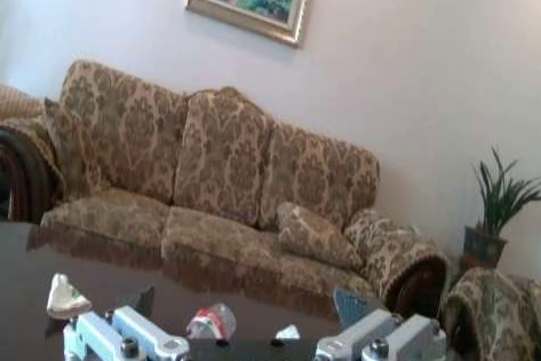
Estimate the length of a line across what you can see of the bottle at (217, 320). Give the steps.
Real span ≈ 11.0 cm
Opposite edges: (191, 320), (236, 321)
Span in pixels = √((236 - 191)² + (321 - 320)²) = 45 px
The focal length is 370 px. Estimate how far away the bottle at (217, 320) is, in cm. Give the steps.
Depth = focal length × real span / span in pixels = 370 × 11.0 / 45 = 90.4 cm
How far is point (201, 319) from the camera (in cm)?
87.3
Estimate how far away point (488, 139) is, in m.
2.790
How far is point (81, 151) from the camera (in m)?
1.857
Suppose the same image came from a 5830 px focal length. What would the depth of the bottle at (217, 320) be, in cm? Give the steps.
Depth = focal length × real span / span in pixels = 5830 × 11.0 / 45 = 1425.1 cm
